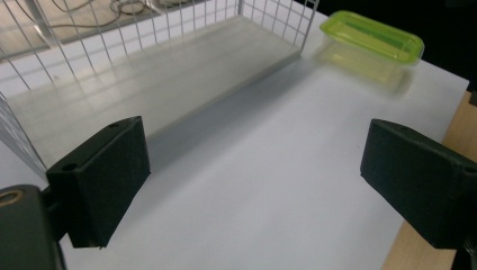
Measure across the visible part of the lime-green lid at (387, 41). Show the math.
Actual size ≈ 15.7 cm
Endpoints: (326, 20), (420, 53)
Size in the image = √((420 − 326)² + (53 − 20)²) = 100 px
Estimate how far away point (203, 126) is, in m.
0.302
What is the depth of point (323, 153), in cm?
29.6
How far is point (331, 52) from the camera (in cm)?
44.8
